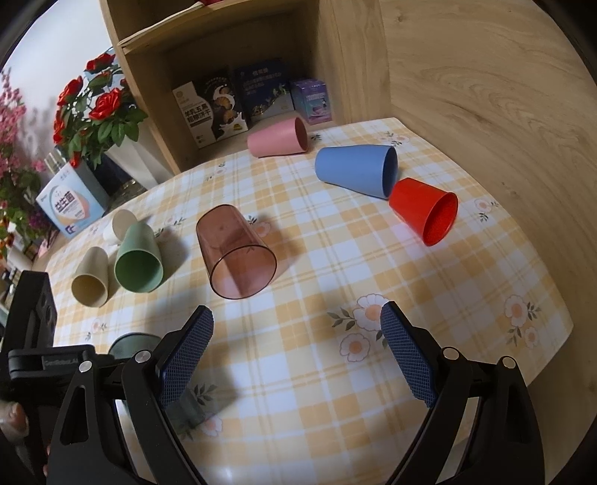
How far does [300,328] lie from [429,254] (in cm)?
16.4

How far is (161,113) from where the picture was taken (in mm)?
412

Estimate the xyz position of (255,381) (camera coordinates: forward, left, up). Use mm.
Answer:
(185, 36, -123)

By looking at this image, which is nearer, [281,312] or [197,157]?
[281,312]

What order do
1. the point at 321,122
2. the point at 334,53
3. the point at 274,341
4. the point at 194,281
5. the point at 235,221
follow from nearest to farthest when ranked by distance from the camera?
the point at 274,341 → the point at 235,221 → the point at 194,281 → the point at 334,53 → the point at 321,122

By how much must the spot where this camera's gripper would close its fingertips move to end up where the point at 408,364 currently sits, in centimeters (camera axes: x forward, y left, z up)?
(-5.3, -4.5, -1.1)

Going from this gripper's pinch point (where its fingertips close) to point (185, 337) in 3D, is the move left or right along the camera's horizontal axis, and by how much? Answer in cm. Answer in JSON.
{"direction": "left", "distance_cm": 4.6}

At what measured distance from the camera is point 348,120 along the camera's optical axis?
485 mm

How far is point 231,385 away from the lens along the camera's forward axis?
185 millimetres

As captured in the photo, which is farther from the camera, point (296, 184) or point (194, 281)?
point (296, 184)

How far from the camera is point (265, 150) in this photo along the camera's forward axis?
1.388ft

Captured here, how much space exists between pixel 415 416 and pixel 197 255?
0.320 metres

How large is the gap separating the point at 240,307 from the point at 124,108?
1.575ft

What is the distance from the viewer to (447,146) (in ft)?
1.098

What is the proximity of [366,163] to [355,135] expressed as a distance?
9.00 inches

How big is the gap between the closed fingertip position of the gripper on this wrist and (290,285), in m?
0.115

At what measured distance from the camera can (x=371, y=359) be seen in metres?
0.178

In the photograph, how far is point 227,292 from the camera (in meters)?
0.226

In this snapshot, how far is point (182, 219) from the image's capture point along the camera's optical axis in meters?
0.373

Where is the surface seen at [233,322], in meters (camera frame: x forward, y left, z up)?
(0.230, 0.065, -0.079)

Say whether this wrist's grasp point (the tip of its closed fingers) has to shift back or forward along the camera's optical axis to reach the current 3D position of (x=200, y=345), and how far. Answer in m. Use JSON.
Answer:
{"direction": "back", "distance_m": 0.035}

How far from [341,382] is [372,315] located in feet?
0.228

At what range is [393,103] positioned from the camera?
1.472 ft

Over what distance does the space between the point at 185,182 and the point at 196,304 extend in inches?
12.80

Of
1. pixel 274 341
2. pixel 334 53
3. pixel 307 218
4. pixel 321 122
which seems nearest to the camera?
pixel 274 341

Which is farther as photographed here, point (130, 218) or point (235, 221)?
point (130, 218)

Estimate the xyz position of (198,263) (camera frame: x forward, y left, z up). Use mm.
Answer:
(295, 131, -22)
